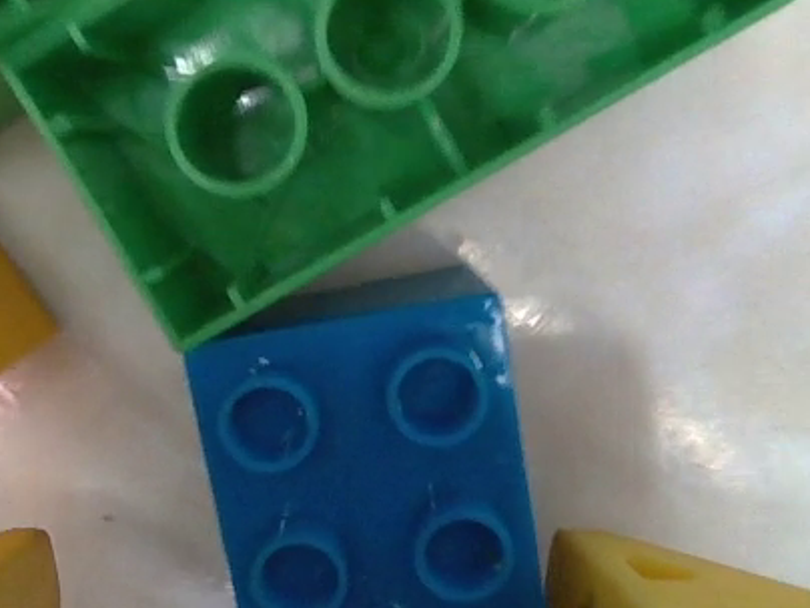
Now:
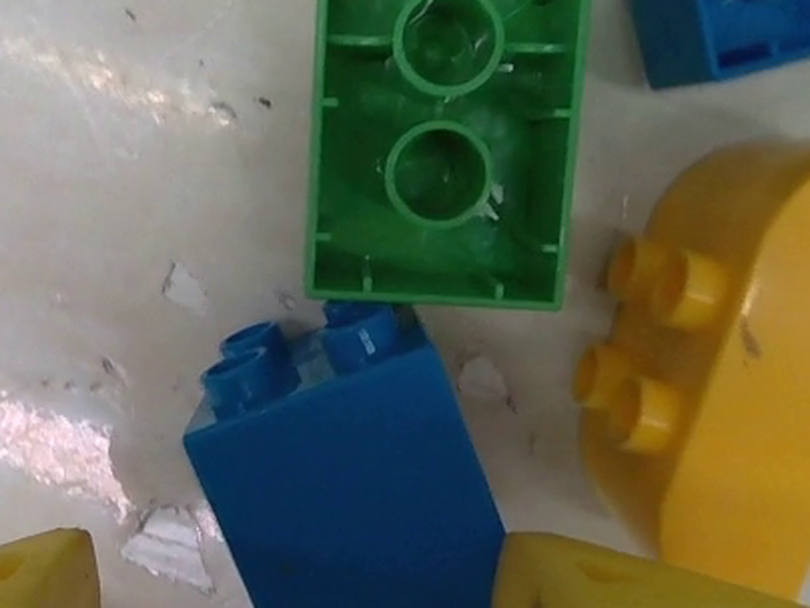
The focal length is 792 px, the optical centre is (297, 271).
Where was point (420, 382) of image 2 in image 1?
moved
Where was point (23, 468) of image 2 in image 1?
out of view
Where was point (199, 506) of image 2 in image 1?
out of view
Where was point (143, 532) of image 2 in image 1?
out of view
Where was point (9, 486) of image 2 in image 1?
out of view
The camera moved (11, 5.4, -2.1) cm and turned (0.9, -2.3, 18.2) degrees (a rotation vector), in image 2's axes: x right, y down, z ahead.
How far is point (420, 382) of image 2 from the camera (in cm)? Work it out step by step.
In image 1: it moved, so can't triangulate
Estimated depth: about 8.2 cm
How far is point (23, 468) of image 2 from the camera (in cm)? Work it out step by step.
In image 1: out of view, so can't triangulate
Estimated depth: about 12.6 cm
